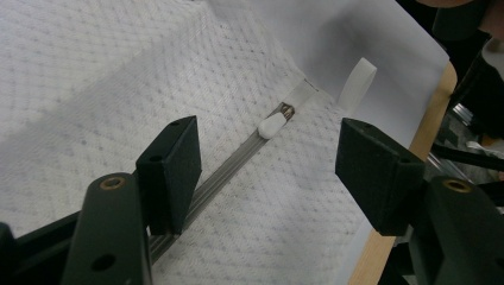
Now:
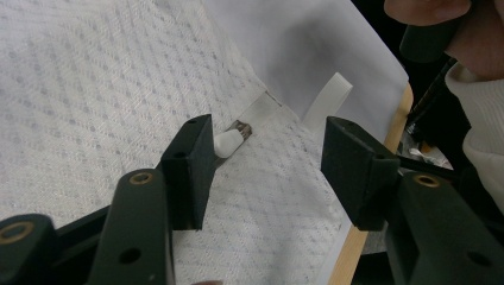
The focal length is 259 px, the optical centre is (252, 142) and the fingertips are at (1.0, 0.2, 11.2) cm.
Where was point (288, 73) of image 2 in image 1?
[324, 62]
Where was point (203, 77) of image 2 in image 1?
[254, 69]
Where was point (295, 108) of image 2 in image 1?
[331, 92]
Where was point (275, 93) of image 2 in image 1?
[312, 80]
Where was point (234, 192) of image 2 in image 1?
[273, 170]
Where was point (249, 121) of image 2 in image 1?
[292, 103]
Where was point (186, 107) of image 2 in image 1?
[241, 93]
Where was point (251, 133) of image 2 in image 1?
[294, 113]
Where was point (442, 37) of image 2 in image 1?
[472, 15]
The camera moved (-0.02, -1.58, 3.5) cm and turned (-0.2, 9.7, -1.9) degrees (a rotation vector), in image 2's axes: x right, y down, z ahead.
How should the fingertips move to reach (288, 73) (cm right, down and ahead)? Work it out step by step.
Match in image 1: (324, 62)
Lens distortion: small
With the camera's turn undone = (324, 62) rotated by (0.2, -9.7, 1.9) degrees = (281, 65)
Shift in y = 65 - 73 = -8 px, too small to triangulate
Depth by eye ≈ 18.6 cm
Right of the camera = (x - centre x) · depth / focal length = (288 - 252) · 18.6 / 259 = 2.6 cm
Down from the camera = (y - centre y) · depth / focal length = (73 - 142) · 18.6 / 259 = -5.0 cm
From the fingertips = (right, down, depth) - fingertips = (2.6, -5.0, 18.6) - (1.0, 0.2, 11.2) = (1.6, -5.2, 7.4) cm
Between the fingers? no
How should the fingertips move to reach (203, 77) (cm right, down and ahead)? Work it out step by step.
Match in image 1: (254, 69)
Lens distortion: small, but the parallax is too slight for a reliable depth
Depth by eye ≈ 14.4 cm
Right of the camera = (x - centre x) · depth / focal length = (203 - 252) · 14.4 / 259 = -2.7 cm
Down from the camera = (y - centre y) · depth / focal length = (77 - 142) · 14.4 / 259 = -3.6 cm
From the fingertips = (right, down, depth) - fingertips = (-2.7, -3.6, 14.4) - (1.0, 0.2, 11.2) = (-3.7, -3.8, 3.2) cm
Between the fingers? no
